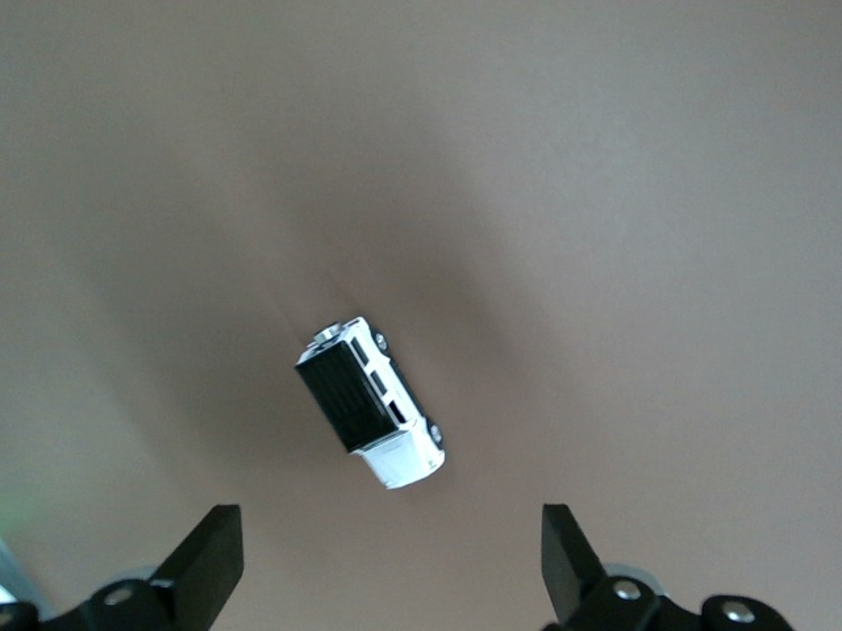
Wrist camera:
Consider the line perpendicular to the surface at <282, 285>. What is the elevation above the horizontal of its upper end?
about 90°
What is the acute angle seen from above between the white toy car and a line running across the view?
about 59°
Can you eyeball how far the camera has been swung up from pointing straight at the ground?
about 17°
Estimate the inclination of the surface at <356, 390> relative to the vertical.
about 89°
